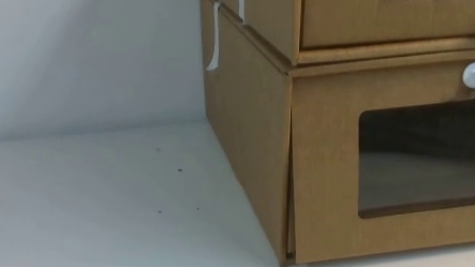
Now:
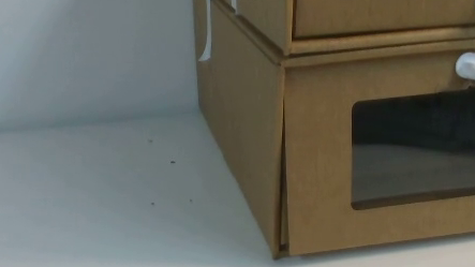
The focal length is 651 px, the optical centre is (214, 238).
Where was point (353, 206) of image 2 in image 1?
[360, 214]
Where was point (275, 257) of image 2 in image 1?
[281, 266]
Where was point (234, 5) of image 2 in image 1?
[241, 15]
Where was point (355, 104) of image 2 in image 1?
[362, 113]
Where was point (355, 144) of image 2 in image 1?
[362, 152]
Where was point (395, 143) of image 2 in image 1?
[402, 152]
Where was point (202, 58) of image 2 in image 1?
[209, 67]
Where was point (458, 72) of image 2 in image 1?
[465, 82]
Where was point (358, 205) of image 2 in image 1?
[365, 213]
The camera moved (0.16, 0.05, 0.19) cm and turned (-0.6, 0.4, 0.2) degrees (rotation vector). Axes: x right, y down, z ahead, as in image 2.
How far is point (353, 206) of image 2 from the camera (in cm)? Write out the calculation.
In image 1: (360, 214)
Lens distortion: small
With the camera's turn undone = (360, 214) rotated by (0.6, -0.4, -0.2) degrees = (355, 207)
Disparity in x = 355 − 353 = 2 px, too small to triangulate
Depth ≈ 45.1 cm
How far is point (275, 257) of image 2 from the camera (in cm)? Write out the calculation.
In image 1: (281, 266)
Lens distortion: small
With the camera's turn undone = (281, 266) rotated by (0.6, -0.4, -0.2) degrees = (276, 259)
Disparity in y = 259 − 257 = 2 px, too small to triangulate
Depth ≈ 46.2 cm
